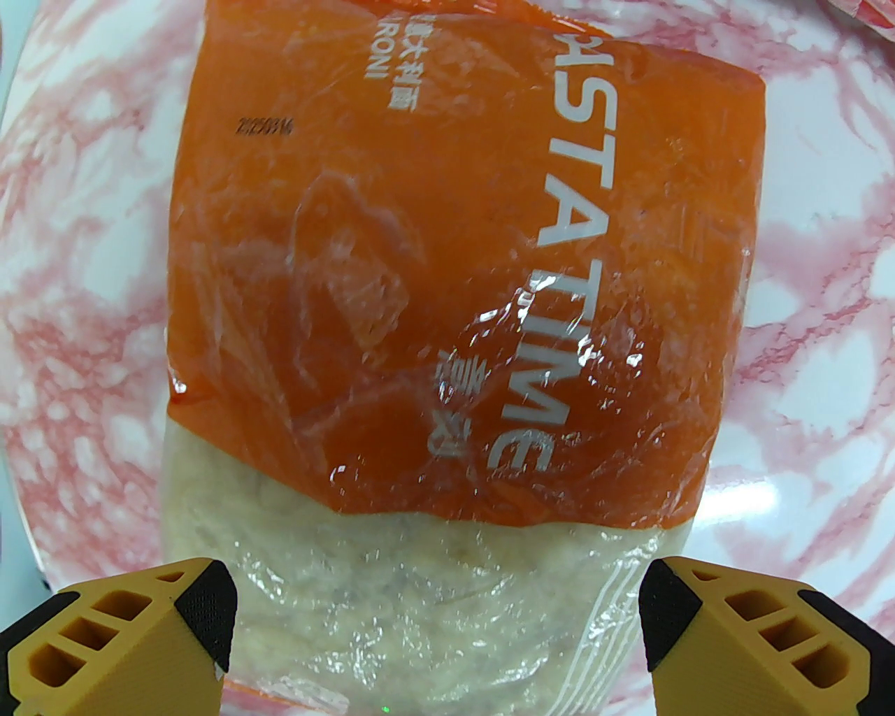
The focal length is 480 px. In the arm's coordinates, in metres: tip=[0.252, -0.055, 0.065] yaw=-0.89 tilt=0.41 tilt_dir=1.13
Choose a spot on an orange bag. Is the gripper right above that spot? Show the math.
Orange bag: at (461, 280)
Spot straight below the gripper: (431, 516)
Error right in the image ≈ 0.008 m
Error up in the image ≈ 0.061 m
Image right, in the arm's axes = (cos(yaw), sin(yaw)) = (cos(-0.89), sin(-0.89)) = (0.629, -0.777)
Image up, in the arm's axes = (-sin(yaw), cos(yaw)) = (0.777, 0.629)
Move = error right × image right + error up × image up = 0.008 × (0.629, -0.777) + 0.061 × (0.777, 0.629) = (0.052, 0.032) m
Goal = tip + move = (0.252, -0.055) + (0.052, 0.032) = (0.304, -0.023) m
Length of the move = √(0.052² + 0.032²) = 0.061 m
Lined up (within 0.02 m)? 0.061 ≥ 0.02, so no
